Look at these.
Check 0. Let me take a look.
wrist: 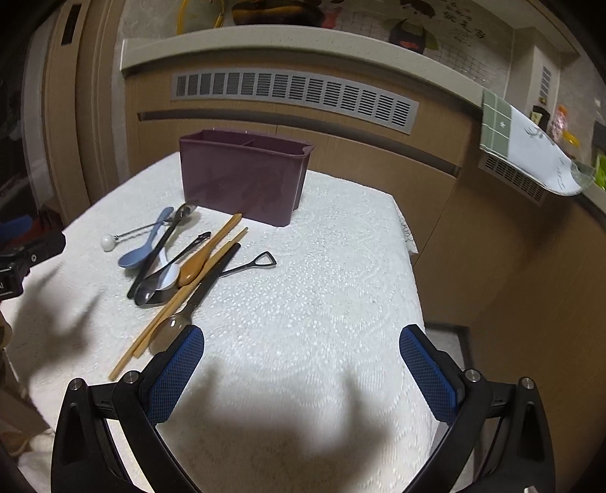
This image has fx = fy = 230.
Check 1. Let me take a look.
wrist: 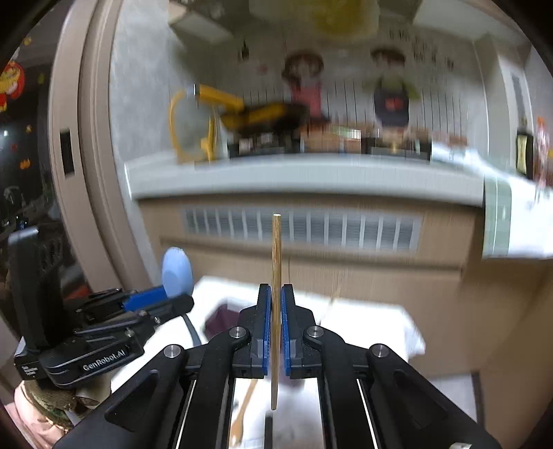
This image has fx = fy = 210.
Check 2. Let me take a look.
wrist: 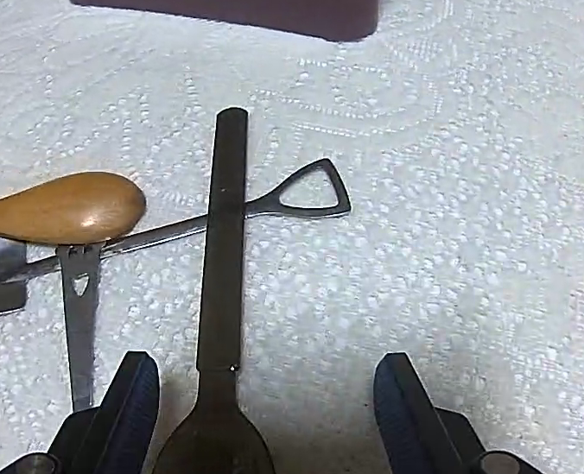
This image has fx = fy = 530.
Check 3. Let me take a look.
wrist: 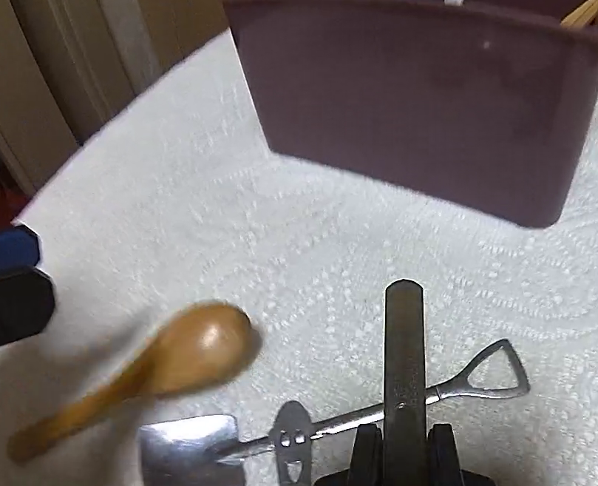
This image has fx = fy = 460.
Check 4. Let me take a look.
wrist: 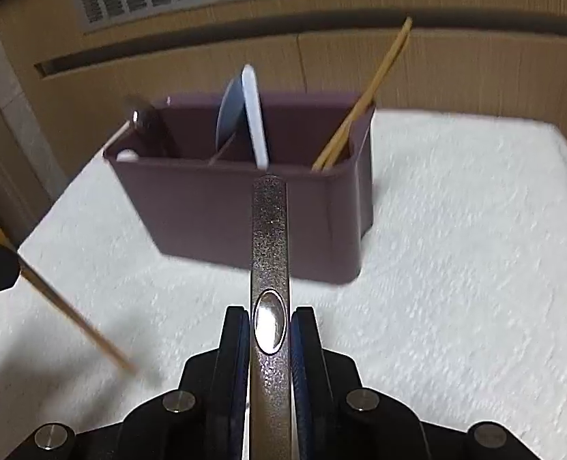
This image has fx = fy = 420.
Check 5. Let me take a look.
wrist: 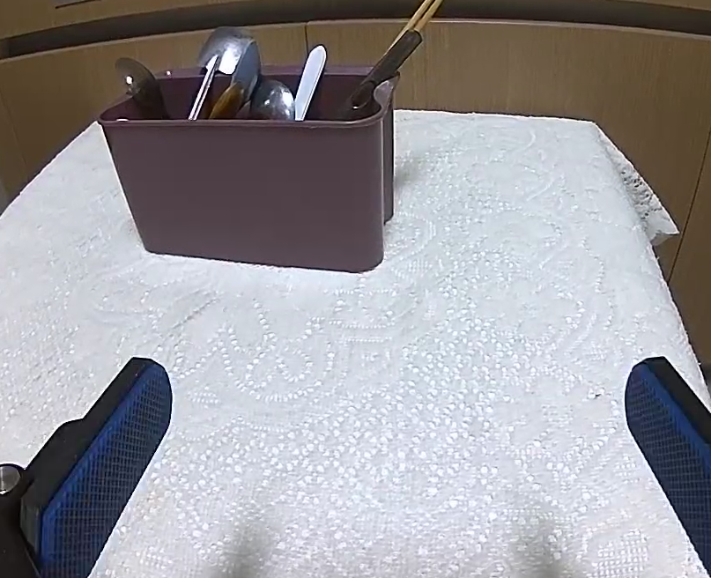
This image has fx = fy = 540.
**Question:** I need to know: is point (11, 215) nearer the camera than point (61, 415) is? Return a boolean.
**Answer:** False

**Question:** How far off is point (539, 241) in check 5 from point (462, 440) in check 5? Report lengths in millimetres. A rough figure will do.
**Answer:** Going straight from point (462, 440) in check 5 to point (539, 241) in check 5 covers 166 mm.

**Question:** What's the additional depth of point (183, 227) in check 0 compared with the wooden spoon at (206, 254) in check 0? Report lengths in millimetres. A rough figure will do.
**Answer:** Compared with the wooden spoon at (206, 254) in check 0, point (183, 227) in check 0 is farther from the lens by 40 mm.

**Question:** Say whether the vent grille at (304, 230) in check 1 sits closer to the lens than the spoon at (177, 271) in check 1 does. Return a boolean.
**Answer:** False

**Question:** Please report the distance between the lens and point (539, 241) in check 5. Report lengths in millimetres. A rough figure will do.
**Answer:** From the lens, point (539, 241) in check 5 is about 354 mm away.

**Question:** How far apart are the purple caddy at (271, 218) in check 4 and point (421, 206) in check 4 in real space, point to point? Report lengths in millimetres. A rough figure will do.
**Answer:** The distance separating the purple caddy at (271, 218) in check 4 and point (421, 206) in check 4 is roughly 236 mm.

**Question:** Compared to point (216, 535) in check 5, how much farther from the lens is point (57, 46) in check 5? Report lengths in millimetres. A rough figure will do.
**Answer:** The depth gap between point (216, 535) in check 5 and the farther point (57, 46) in check 5 is 324 mm.

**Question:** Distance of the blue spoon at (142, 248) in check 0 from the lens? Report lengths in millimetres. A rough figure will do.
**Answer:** Measured from the camera, the blue spoon at (142, 248) in check 0 is 232 mm away.

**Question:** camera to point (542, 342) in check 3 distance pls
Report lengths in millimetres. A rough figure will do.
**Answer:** Measured from the camera, point (542, 342) in check 3 is 157 mm away.

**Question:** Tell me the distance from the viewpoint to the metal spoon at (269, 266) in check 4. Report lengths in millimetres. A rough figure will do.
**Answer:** The image puts the metal spoon at (269, 266) in check 4 at a depth of 130 mm.

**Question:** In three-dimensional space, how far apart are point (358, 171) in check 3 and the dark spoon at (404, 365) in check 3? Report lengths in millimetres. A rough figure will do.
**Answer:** As the crow flies, point (358, 171) in check 3 to the dark spoon at (404, 365) in check 3 is 139 mm.

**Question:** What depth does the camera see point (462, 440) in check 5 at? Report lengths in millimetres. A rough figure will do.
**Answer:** Seen from the camera, point (462, 440) in check 5 lies at a depth of 248 mm.

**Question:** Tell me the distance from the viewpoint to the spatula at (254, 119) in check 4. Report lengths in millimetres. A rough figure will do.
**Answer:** The spatula at (254, 119) in check 4 appears at a camera distance of 284 mm.

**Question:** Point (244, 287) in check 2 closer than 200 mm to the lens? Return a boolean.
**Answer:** True

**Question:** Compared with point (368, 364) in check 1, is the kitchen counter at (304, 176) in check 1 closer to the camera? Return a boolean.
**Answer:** False

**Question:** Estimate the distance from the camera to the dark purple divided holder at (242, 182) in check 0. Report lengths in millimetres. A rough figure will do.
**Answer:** Relative to the camera, the dark purple divided holder at (242, 182) in check 0 sits at a depth of 288 mm.

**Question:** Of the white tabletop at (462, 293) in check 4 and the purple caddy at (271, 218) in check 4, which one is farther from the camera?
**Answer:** Depth comparison of the purple caddy at (271, 218) in check 4 and the white tabletop at (462, 293) in check 4: the farther is the white tabletop.

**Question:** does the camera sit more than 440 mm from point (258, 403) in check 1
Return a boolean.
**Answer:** False

